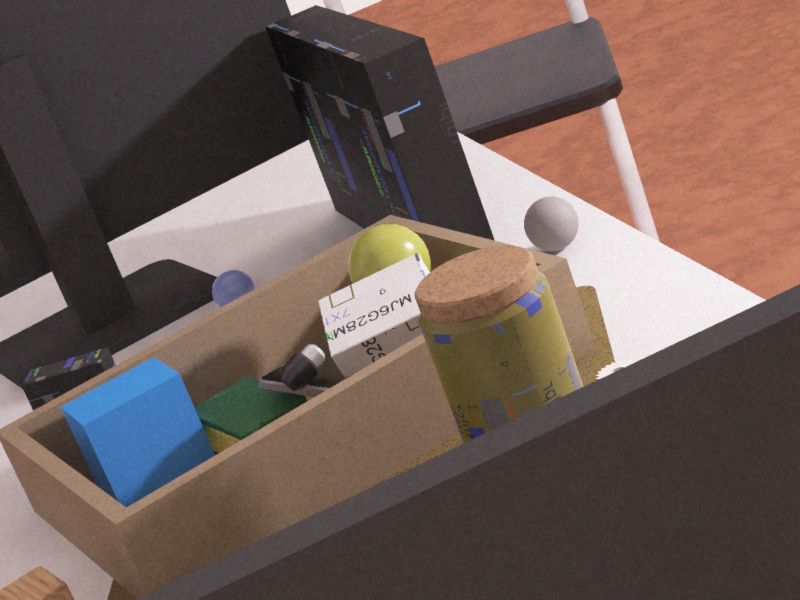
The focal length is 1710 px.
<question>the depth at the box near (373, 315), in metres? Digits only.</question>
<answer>1.28</answer>
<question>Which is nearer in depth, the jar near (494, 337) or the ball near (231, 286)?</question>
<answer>jar</answer>
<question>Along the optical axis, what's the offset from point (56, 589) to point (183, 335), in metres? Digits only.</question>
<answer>0.26</answer>
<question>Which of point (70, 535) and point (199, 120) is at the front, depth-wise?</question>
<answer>point (70, 535)</answer>
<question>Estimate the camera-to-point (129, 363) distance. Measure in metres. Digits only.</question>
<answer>1.36</answer>
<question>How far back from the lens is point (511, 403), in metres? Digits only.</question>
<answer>1.08</answer>
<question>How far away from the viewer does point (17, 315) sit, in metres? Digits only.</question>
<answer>1.82</answer>
